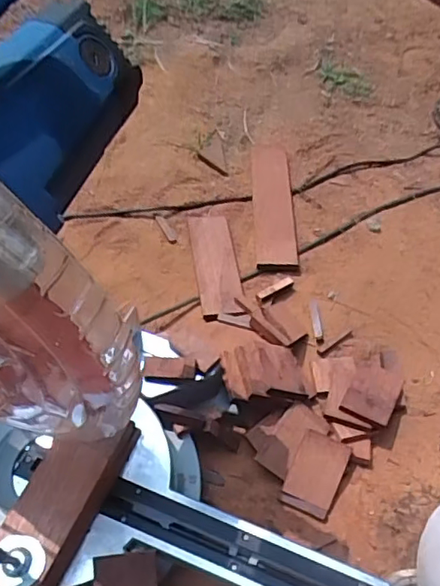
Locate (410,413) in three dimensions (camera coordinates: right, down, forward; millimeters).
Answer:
(265, 170, 754)

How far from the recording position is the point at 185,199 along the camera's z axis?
0.993m

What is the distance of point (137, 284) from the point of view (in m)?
0.888

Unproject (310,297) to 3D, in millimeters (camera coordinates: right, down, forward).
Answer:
(139, 13, 862)

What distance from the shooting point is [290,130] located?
1.121 meters

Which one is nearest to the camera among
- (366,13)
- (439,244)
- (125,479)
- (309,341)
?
(125,479)

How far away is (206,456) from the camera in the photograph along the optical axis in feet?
2.335

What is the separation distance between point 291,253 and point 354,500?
40.0 cm

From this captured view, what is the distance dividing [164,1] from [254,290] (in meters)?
0.841

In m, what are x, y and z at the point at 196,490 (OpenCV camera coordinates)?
(-0.029, 0.243, 0.653)

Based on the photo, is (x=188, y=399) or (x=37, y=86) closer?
(x=37, y=86)

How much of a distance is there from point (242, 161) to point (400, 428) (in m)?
0.563

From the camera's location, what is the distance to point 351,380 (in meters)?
0.761

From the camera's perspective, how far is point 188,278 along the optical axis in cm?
89.5

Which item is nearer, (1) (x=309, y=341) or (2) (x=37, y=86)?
(2) (x=37, y=86)

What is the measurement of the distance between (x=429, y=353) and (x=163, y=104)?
2.314ft

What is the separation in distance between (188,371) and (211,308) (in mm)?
168

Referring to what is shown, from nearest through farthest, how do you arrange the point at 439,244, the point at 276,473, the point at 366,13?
the point at 276,473, the point at 439,244, the point at 366,13

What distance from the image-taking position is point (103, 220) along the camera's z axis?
94.8 centimetres

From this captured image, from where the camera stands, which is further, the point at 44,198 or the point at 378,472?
the point at 378,472

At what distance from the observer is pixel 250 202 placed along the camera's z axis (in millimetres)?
1003

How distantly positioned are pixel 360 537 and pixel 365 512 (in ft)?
0.109

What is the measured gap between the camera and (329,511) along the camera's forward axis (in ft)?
2.212
